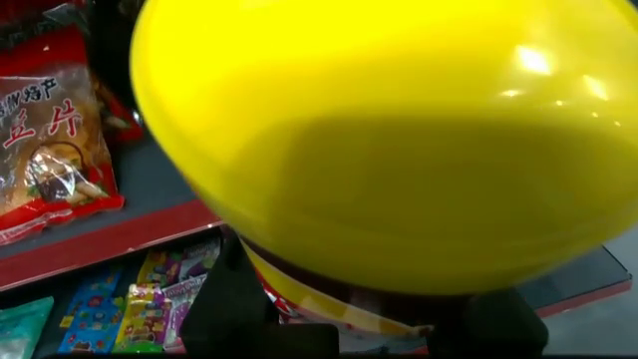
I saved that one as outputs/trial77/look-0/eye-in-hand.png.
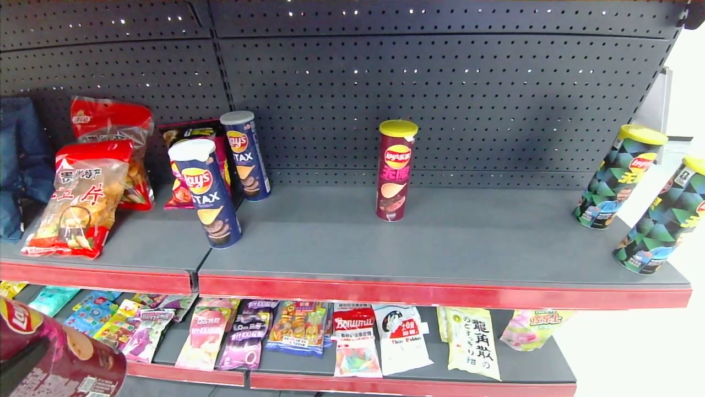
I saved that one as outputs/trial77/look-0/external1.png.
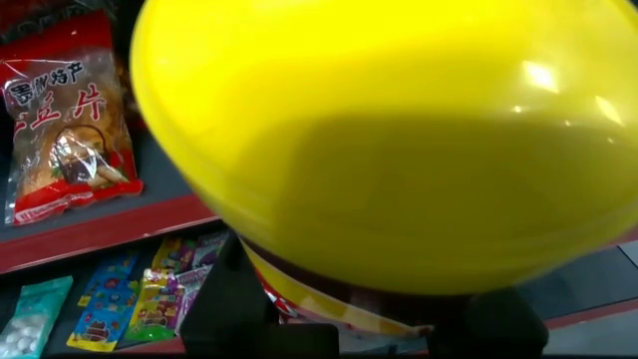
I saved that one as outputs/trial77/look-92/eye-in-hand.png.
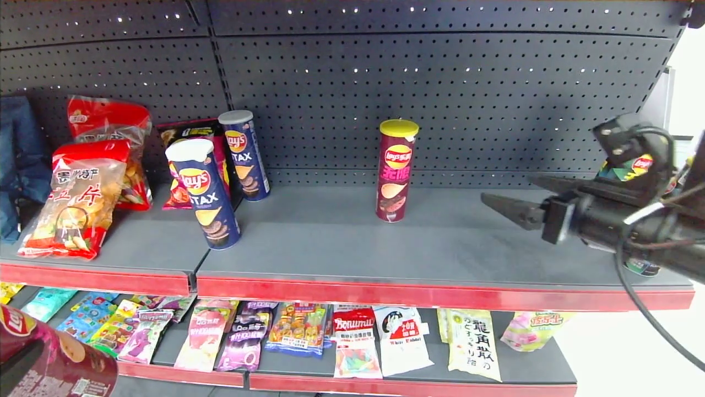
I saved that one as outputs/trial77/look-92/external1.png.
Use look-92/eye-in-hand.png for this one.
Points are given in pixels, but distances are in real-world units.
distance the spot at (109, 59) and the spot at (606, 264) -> 54.1 inches.
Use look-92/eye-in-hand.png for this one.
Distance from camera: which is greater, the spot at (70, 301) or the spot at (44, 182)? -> The spot at (70, 301).
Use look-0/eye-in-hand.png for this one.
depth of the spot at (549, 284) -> 39.3 inches.
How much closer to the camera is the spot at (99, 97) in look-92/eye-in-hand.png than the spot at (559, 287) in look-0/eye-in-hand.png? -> 23.3 inches.
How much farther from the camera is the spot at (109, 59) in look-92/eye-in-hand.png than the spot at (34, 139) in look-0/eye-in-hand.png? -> 2.3 inches.
